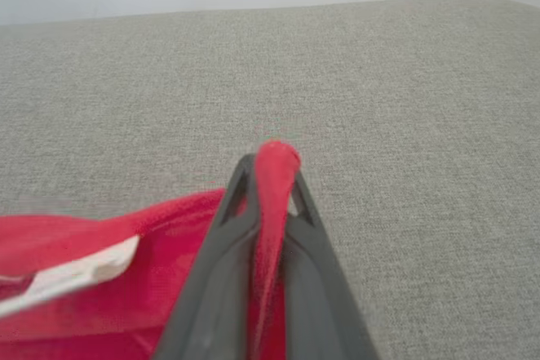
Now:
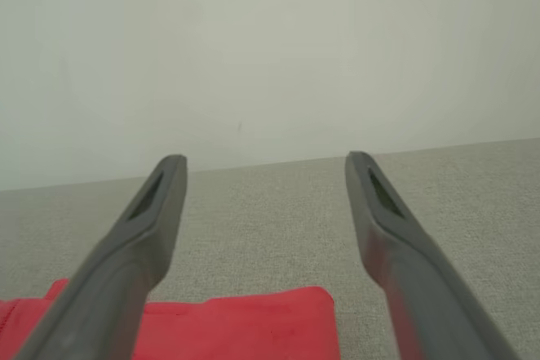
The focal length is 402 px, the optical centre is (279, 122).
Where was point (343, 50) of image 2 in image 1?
out of view
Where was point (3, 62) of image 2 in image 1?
out of view
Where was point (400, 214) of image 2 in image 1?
on the gripper
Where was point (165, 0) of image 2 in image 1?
out of view
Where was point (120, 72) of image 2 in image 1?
out of view
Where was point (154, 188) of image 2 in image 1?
on the gripper
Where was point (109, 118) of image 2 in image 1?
out of view
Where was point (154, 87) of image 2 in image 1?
out of view
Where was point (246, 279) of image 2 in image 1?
out of view
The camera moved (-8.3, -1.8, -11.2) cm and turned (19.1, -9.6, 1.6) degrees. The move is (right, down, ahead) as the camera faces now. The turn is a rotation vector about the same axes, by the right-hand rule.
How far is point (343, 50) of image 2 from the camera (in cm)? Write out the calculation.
Same point in image 1: out of view, so can't triangulate
Estimated depth ≈ 59.7 cm
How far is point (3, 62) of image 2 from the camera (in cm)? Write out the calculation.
Same point in image 1: out of view, so can't triangulate
Estimated depth ≈ 65.4 cm
